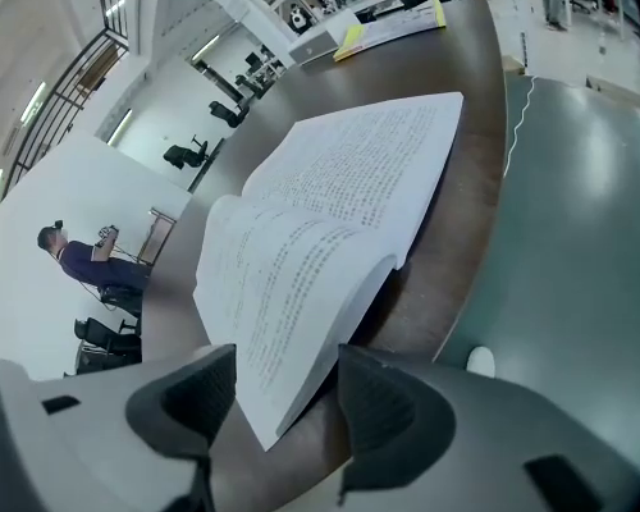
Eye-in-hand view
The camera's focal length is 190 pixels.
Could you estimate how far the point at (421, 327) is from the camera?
Approximately 0.111 metres.

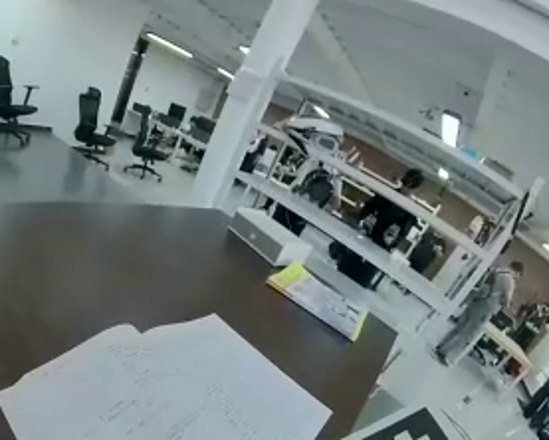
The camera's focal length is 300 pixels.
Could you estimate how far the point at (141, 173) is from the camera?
Approximately 4.871 metres.

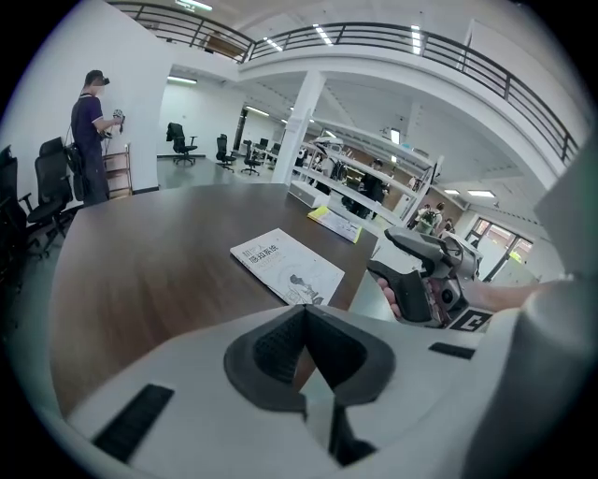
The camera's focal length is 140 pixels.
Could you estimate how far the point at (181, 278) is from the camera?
Approximately 0.234 metres.

